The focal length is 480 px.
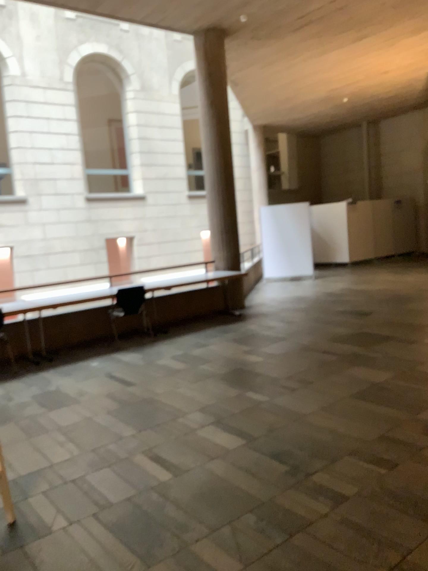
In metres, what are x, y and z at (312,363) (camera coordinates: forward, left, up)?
(4.95, -1.00, -0.82)

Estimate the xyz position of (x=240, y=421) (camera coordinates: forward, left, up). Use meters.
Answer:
(3.70, -0.20, -1.06)

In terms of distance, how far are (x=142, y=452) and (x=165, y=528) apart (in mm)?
922

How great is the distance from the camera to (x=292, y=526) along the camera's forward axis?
236 centimetres

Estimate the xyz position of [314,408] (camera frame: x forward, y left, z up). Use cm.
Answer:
(383, -79, -99)

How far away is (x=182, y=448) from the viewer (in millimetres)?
3334

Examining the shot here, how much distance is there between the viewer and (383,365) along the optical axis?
4.68 m

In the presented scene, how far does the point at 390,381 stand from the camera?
14.0 feet

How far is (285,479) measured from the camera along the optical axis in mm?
2807

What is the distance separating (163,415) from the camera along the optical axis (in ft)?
13.0

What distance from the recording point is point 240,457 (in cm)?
313

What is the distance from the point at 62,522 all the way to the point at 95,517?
178 mm

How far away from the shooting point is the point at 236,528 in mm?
2381

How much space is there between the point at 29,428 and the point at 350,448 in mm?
2519

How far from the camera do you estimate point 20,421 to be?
407 cm
